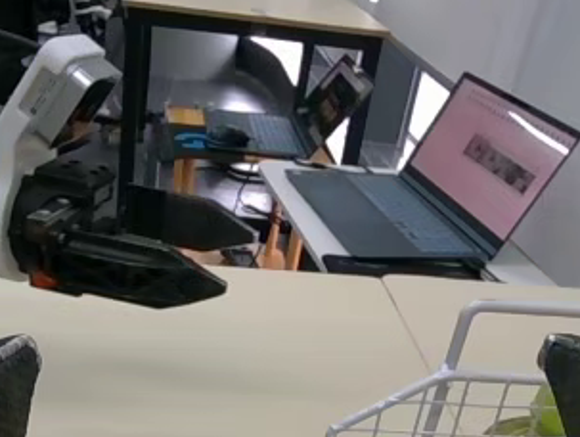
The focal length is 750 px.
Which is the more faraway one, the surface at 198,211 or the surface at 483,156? surface at 483,156
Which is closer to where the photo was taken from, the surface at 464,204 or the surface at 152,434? surface at 152,434
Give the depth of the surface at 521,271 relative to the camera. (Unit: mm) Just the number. 1133
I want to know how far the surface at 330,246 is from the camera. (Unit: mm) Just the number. 1049
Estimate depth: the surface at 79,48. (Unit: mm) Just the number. 327
